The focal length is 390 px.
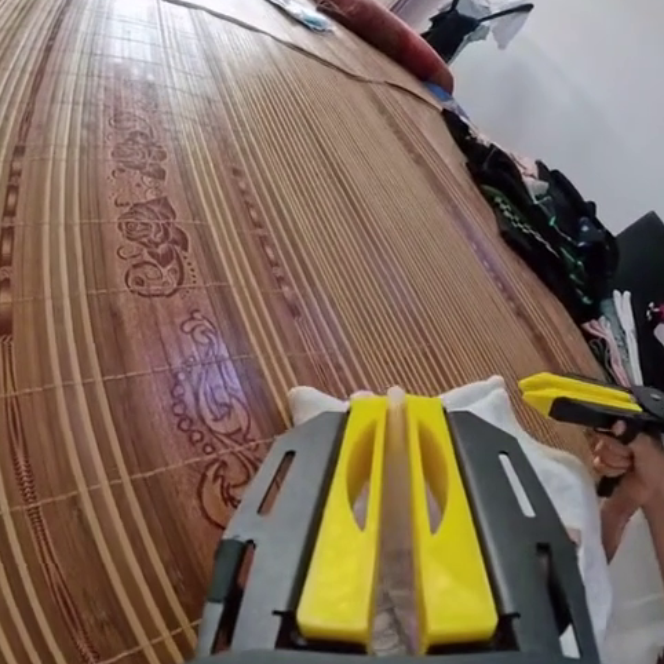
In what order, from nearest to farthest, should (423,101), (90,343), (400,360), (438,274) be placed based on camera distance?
(90,343) < (400,360) < (438,274) < (423,101)

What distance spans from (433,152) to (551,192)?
48.4 cm

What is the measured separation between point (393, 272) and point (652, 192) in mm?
3993

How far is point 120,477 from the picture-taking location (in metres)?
0.222

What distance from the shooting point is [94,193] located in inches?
12.95

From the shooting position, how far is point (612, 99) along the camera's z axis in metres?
2.973

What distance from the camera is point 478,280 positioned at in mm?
722

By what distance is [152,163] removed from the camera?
0.393 meters

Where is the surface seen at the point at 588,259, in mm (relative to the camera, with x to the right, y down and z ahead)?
(767, -250, 1020)

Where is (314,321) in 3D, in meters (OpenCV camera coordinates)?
(-0.018, -0.011, 0.403)

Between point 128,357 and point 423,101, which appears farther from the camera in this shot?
point 423,101

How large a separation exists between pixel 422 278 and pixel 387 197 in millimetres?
191

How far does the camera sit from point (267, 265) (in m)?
0.409

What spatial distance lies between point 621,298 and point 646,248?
2114mm

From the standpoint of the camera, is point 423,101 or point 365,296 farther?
point 423,101

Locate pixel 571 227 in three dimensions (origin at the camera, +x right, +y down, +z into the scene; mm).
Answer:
(743, -361, 1082)

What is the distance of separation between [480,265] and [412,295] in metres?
0.312

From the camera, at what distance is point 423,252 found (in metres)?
0.641

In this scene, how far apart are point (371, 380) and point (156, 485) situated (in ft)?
0.768

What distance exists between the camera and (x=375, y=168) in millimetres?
725

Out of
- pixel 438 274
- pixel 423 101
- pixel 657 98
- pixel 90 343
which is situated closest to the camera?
pixel 90 343

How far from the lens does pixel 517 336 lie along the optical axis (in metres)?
0.690

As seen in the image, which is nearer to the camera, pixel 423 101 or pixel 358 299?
pixel 358 299
